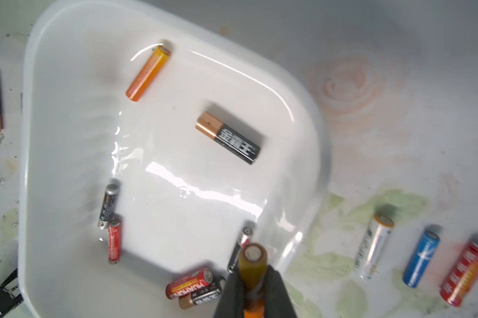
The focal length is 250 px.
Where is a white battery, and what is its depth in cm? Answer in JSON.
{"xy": [377, 235], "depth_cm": 17.9}
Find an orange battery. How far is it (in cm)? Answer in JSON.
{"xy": [160, 56], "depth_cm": 16.8}
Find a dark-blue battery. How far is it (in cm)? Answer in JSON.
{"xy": [428, 243], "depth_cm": 17.5}
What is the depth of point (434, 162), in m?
0.17
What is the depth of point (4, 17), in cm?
19.9
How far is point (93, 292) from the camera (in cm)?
20.7
